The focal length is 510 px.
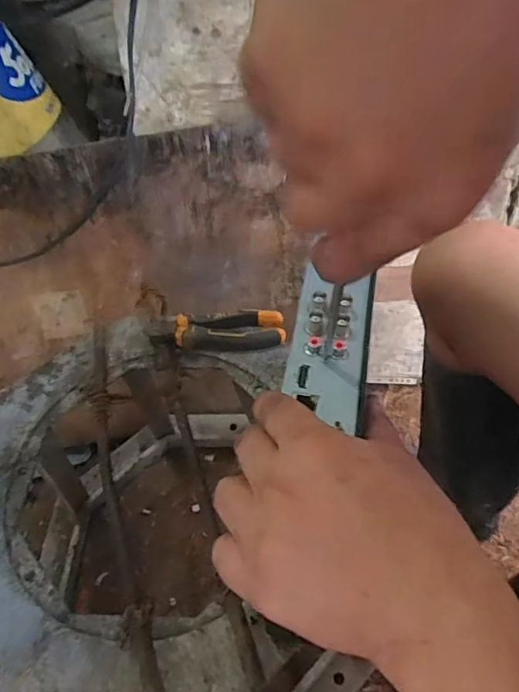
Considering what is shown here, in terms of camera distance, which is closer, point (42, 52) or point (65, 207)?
point (65, 207)

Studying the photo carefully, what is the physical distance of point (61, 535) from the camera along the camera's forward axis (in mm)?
814

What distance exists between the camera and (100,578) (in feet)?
2.548

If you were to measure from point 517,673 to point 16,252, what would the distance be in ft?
2.567

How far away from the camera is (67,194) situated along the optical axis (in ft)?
2.415

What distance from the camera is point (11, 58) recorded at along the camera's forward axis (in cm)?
71.6

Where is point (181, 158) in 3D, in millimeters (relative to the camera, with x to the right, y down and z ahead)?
(-111, -269, 732)

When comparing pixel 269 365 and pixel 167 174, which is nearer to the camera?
pixel 269 365

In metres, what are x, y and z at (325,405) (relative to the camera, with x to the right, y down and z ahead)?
(0.035, 0.031, 0.268)

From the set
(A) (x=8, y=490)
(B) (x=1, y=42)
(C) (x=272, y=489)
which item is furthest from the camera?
(B) (x=1, y=42)

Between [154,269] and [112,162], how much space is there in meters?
0.164

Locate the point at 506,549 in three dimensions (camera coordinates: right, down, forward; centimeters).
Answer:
(37.3, 30.8, 77.2)

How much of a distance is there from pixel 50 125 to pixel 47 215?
0.462 feet

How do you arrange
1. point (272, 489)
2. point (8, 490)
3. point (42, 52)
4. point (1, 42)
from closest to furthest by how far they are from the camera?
point (272, 489) → point (8, 490) → point (1, 42) → point (42, 52)

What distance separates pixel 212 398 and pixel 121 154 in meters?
0.437

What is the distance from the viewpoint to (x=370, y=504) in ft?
0.640

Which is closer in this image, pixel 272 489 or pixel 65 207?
pixel 272 489

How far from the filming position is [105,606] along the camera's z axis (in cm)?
76.9

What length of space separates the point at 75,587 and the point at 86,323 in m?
0.403

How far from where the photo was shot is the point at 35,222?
749 mm

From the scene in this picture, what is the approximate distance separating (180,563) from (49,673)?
0.380 m

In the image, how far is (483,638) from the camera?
17.7cm

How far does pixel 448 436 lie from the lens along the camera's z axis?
0.691m
